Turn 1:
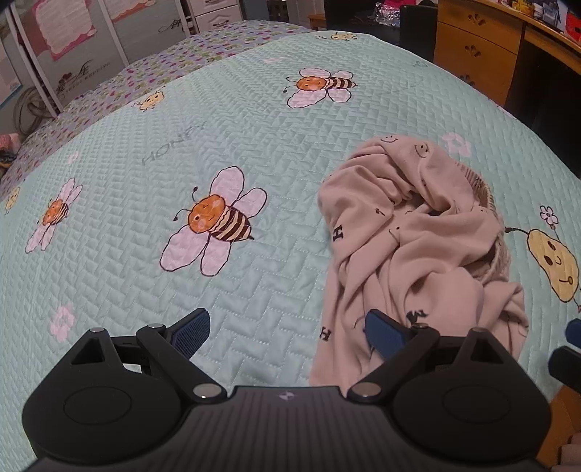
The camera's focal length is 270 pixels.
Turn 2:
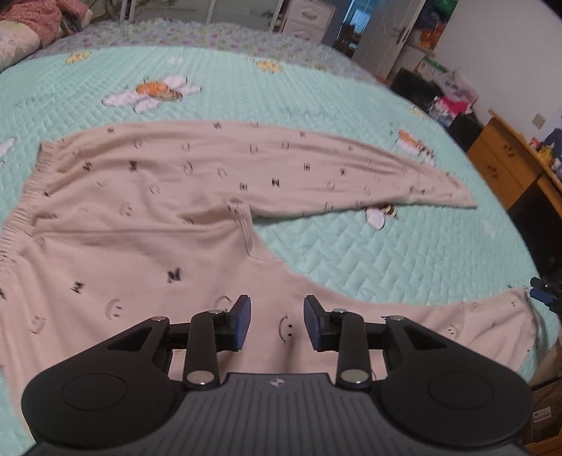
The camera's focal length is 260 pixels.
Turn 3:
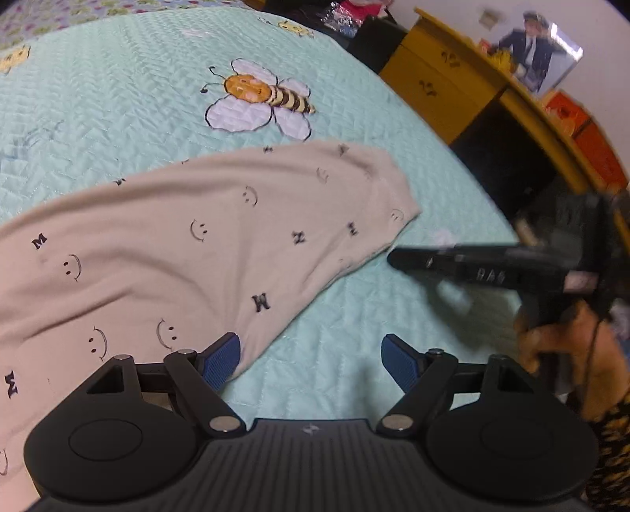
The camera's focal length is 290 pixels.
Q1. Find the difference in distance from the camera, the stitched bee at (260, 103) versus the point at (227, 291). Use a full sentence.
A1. The depth gap between the point at (227, 291) and the farther stitched bee at (260, 103) is 117 mm.

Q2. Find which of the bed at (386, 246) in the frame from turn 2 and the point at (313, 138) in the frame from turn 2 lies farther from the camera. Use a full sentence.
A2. Seen from the camera, of the bed at (386, 246) in the frame from turn 2 and the point at (313, 138) in the frame from turn 2 the further one is the point at (313, 138) in the frame from turn 2.

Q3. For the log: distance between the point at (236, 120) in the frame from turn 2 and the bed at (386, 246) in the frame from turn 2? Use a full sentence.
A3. The distance of the point at (236, 120) in the frame from turn 2 from the bed at (386, 246) in the frame from turn 2 is about 270 mm.

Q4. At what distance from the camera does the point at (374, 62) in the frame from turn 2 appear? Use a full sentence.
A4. The picture puts the point at (374, 62) in the frame from turn 2 at a depth of 2121 mm.

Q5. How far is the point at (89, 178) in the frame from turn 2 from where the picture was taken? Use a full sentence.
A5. The point at (89, 178) in the frame from turn 2 has a depth from the camera of 205 mm.

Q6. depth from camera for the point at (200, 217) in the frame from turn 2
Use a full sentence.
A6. Measured from the camera, the point at (200, 217) in the frame from turn 2 is 209 mm away.

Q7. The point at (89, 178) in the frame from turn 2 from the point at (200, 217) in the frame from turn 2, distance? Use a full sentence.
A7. The 3D distance between the point at (89, 178) in the frame from turn 2 and the point at (200, 217) in the frame from turn 2 comes to 128 mm.

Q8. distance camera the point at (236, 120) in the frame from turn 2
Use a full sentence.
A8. The estimated depth of the point at (236, 120) in the frame from turn 2 from the camera is 355 mm.

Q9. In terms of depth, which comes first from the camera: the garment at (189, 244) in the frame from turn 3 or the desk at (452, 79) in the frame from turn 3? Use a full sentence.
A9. Weighing the garment at (189, 244) in the frame from turn 3 against the desk at (452, 79) in the frame from turn 3 for camera distance, the nearer is the garment.

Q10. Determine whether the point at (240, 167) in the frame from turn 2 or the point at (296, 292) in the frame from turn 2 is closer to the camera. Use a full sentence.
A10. Between the point at (240, 167) in the frame from turn 2 and the point at (296, 292) in the frame from turn 2, the one that comes first in depth is the point at (296, 292) in the frame from turn 2.

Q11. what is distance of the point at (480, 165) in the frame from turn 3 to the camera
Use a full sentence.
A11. The camera's distance to the point at (480, 165) in the frame from turn 3 comes out to 962 mm.

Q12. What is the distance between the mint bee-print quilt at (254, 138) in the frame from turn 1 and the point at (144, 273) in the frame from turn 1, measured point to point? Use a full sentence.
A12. As the crow flies, the mint bee-print quilt at (254, 138) in the frame from turn 1 to the point at (144, 273) in the frame from turn 1 is 239 mm.

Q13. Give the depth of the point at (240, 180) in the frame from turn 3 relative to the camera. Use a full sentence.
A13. The distance between the lens and the point at (240, 180) in the frame from turn 3 is 199 mm.

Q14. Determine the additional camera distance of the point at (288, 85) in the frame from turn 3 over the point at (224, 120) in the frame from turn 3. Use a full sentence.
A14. The difference in camera distance, the point at (288, 85) in the frame from turn 3 minus the point at (224, 120) in the frame from turn 3, is 79 mm.

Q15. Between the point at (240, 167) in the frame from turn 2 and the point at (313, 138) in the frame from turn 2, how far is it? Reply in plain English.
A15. Straight-line distance, the point at (313, 138) in the frame from turn 2 to the point at (240, 167) in the frame from turn 2: 153 mm.

